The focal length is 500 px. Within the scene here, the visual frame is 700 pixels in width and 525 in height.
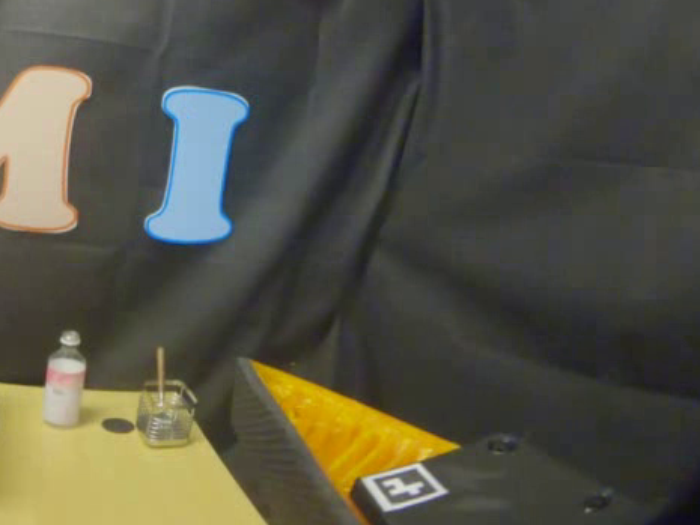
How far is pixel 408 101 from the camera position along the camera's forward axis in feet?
3.092

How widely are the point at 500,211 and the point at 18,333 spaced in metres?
0.852

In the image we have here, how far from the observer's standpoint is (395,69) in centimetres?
92.0

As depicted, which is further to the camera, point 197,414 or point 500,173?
point 197,414

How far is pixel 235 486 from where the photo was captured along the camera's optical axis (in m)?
0.651

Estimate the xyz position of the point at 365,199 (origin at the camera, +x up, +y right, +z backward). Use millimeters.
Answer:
(137, 31, -957)

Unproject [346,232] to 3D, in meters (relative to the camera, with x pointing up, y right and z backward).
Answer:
(0.066, -0.007, -0.965)

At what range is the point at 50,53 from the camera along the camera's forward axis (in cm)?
57.7

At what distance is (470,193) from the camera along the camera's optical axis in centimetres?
84.7

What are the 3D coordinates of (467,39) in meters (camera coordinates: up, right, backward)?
(0.453, 0.275, -0.851)

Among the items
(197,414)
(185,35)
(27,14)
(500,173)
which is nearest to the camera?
(27,14)

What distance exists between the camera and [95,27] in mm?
606

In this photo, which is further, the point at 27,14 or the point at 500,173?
the point at 500,173

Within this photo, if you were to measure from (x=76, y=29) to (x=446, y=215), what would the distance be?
74.4 cm

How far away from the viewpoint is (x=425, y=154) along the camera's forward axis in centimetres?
92.5

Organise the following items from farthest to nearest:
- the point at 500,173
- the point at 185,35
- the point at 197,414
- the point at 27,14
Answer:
the point at 197,414
the point at 500,173
the point at 185,35
the point at 27,14

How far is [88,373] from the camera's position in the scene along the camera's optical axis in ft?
2.545

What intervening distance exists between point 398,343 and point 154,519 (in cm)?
55.0

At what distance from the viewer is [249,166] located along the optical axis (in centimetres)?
82.5

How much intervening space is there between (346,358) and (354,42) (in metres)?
0.714

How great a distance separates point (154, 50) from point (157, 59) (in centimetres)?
1.9

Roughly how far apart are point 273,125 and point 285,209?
0.174 meters
